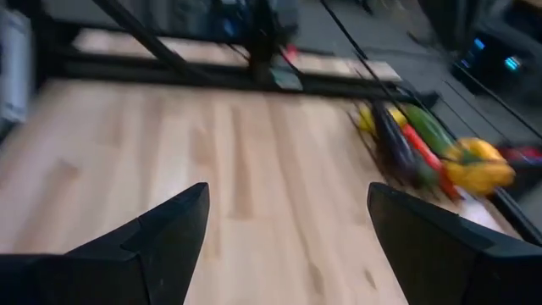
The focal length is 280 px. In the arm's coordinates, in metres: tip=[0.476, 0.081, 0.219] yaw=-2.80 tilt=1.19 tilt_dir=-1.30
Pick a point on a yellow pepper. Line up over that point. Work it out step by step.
Yellow pepper: pixel (478, 176)
Spot straight below the gripper: below the picture
Error right in the picture ~ 0.330 m
Error up in the picture ~ 0.200 m
Picture right, in the arm's axes = (cos(yaw), sin(yaw)) = (cos(-2.80), sin(-2.80)) = (-0.942, -0.335)
Picture up, in the arm's axes = (-sin(yaw), cos(yaw)) = (0.335, -0.942)
Move = error right * picture right + error up * picture up = 0.330 * (-0.942, -0.335) + 0.200 * (0.335, -0.942) = (-0.244, -0.299) m
Goal = tip + move = (0.476, 0.081) + (-0.244, -0.299) = (0.232, -0.218) m
Distance to move = sqrt((-0.244)**2 + (-0.299)**2) = 0.386 m
Lined up before moving (within 0.02 m)? 0.386 >= 0.02, so no
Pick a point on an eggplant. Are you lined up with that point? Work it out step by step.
Eggplant: pixel (392, 143)
Spot straight below the gripper: below the picture
Error right in the picture ~ 0.234 m
Error up in the picture ~ 0.283 m
Picture right, in the arm's axes = (cos(yaw), sin(yaw)) = (cos(-2.80), sin(-2.80)) = (-0.942, -0.335)
Picture up, in the arm's axes = (-sin(yaw), cos(yaw)) = (0.335, -0.942)
Move = error right * picture right + error up * picture up = 0.234 * (-0.942, -0.335) + 0.283 * (0.335, -0.942) = (-0.126, -0.345) m
Goal = tip + move = (0.476, 0.081) + (-0.126, -0.345) = (0.350, -0.264) m
Distance to move = sqrt((-0.126)**2 + (-0.345)**2) = 0.367 m
Lined up (within 0.02 m)? 0.367 >= 0.02, so no
